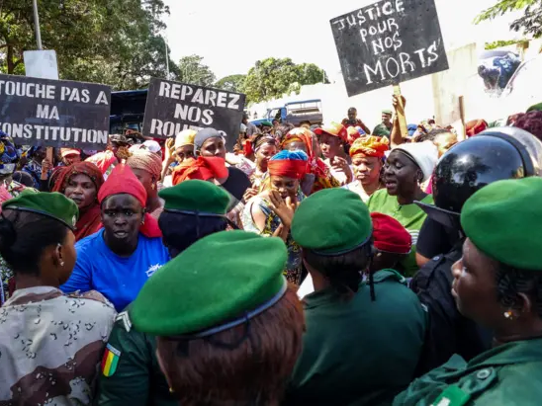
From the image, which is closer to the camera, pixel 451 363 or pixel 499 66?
pixel 451 363

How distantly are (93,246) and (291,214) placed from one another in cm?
136

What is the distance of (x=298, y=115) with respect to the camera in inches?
1150

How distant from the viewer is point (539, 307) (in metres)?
1.31

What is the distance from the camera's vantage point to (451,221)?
208cm

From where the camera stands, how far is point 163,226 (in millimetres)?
2442

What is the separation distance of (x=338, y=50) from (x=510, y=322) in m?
4.93

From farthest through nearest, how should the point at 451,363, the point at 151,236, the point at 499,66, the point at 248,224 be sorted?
the point at 499,66
the point at 248,224
the point at 151,236
the point at 451,363

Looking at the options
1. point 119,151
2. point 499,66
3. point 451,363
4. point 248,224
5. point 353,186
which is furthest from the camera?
point 499,66

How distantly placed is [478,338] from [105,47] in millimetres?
25145

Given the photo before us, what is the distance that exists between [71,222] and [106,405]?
2.48 feet

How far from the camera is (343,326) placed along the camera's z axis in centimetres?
186

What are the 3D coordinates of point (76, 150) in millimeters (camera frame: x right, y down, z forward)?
(-2566, -692, 7120)

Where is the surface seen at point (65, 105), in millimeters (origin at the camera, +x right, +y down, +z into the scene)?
(-2237, -1067, 5875)

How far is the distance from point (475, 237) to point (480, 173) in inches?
30.6

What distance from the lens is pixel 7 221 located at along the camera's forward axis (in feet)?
6.71

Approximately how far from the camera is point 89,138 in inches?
231

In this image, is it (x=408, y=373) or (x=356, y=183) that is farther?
(x=356, y=183)

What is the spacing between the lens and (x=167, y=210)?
248 cm

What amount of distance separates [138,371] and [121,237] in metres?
1.19

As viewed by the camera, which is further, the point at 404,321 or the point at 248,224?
the point at 248,224

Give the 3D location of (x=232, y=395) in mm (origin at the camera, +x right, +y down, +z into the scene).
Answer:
(-82, 416, 1174)

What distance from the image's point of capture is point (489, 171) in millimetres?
2034
